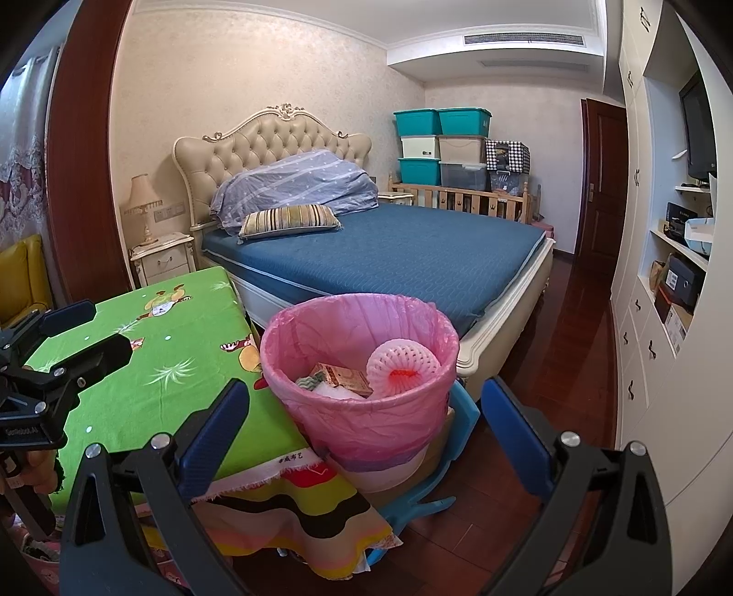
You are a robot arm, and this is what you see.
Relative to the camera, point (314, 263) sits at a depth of 40.7 inches.
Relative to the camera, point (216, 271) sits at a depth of 25.0 inches.
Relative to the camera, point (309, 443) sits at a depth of 10.1 inches.
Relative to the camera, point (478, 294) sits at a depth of 31.4 inches.
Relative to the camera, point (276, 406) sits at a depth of 10.5 inches.
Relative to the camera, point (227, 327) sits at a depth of 15.5 inches.
